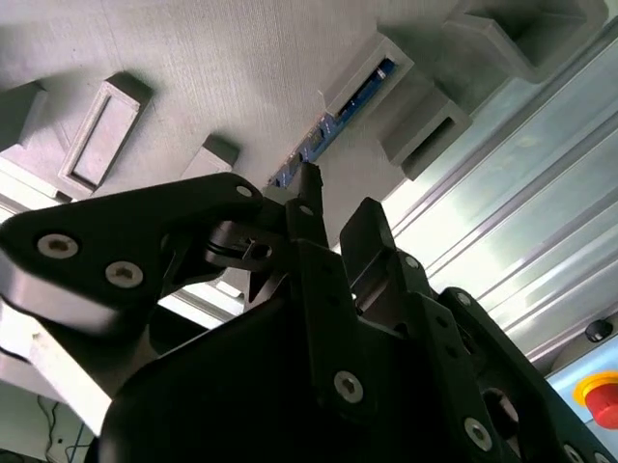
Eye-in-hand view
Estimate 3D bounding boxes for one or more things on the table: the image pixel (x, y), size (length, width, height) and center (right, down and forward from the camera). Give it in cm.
gray hollow box: [366, 59]; [3.3, 1.6, 2.6]; [2.1, -6.3, 15.4] cm
gray rectangular block: [438, 122]; [3.3, 1.7, 2.7]; [4.9, -4.5, 16.7] cm

